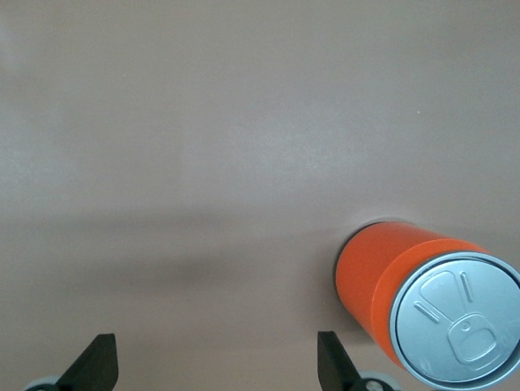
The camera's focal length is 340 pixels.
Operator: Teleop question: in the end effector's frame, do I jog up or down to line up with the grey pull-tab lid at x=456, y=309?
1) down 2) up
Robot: 1
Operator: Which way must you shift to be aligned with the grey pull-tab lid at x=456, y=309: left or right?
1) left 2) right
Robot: 2
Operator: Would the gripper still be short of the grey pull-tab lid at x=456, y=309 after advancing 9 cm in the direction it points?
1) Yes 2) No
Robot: 1
